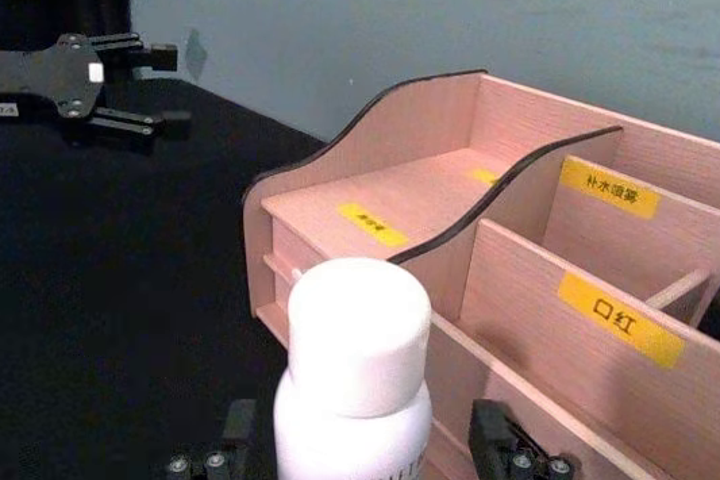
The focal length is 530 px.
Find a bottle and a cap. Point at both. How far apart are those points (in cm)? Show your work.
Bottle: pixel (353, 415), depth ≈ 12.8 cm
Cap: pixel (360, 311), depth ≈ 12.5 cm
Difference across the image ≈ 2.6 cm
Depth difference = 12.8 − 12.5 = 0.3 cm
Total distance = √(difference across the image² + depth difference²) = √(2.6² + 0.3²) = 2.6 cm
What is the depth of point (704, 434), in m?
0.188
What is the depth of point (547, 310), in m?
0.231
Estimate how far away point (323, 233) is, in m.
0.280
